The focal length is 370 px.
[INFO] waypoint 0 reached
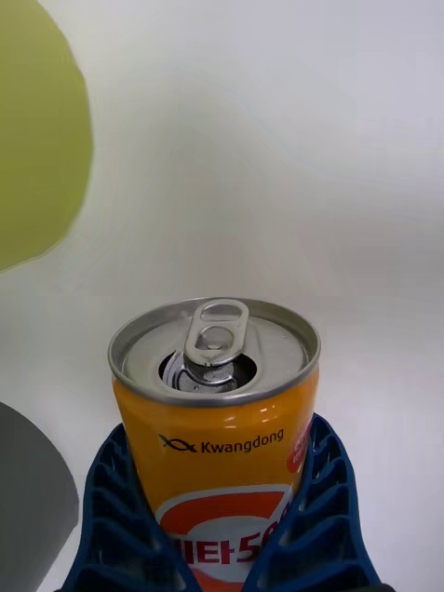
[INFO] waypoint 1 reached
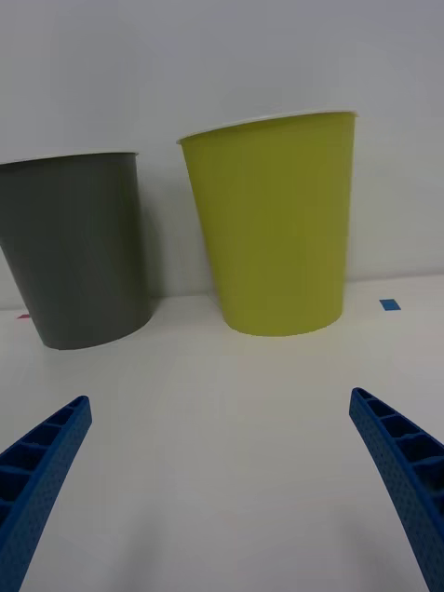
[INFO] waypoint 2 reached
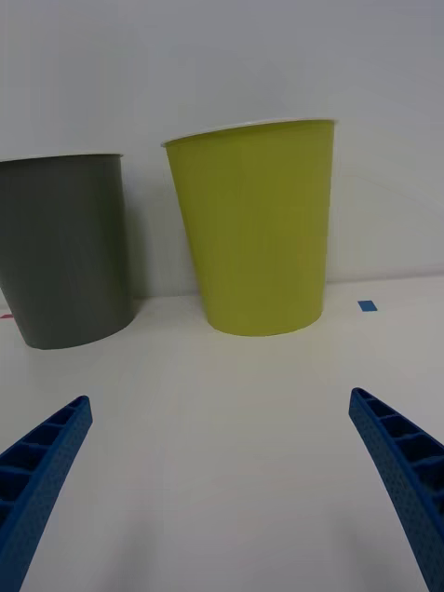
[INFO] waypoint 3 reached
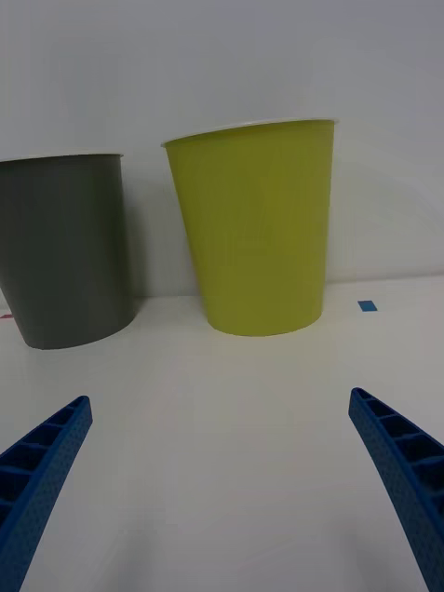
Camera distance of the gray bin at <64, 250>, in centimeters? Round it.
43 centimeters.
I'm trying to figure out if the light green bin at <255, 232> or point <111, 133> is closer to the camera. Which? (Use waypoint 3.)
The light green bin at <255, 232>.
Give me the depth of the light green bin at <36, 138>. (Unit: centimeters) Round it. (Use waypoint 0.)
20 centimeters.
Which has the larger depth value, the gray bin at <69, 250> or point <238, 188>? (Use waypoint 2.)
The gray bin at <69, 250>.
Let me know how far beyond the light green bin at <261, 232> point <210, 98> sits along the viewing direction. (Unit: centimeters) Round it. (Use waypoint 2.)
12 centimeters.
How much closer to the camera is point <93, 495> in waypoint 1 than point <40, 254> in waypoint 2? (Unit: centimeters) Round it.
18 centimeters.
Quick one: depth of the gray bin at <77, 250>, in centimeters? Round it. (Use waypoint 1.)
42 centimeters.
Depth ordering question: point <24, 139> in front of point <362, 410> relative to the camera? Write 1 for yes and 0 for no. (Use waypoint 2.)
0
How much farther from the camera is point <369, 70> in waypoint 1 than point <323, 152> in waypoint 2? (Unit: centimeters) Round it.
9 centimeters.
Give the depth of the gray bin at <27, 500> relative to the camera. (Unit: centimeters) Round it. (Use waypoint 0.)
24 centimeters.
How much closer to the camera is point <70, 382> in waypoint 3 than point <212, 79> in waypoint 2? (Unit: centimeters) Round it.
11 centimeters.
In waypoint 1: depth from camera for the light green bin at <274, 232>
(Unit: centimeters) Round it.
38 centimeters.
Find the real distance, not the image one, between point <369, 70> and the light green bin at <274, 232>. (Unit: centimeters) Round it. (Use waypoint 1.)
28 centimeters.
